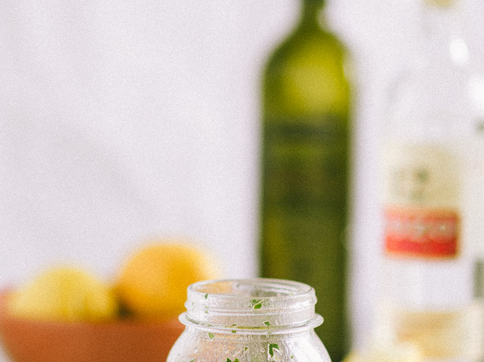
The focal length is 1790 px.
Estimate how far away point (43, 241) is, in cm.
146.7
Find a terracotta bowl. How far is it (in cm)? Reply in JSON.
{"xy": [87, 355], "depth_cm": 111.9}
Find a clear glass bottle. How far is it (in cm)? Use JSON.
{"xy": [438, 190], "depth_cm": 112.1}
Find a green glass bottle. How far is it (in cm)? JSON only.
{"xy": [310, 161], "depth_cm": 122.1}
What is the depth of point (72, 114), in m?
1.448
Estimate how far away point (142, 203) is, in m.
1.483
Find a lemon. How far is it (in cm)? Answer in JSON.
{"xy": [64, 297], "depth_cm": 113.0}
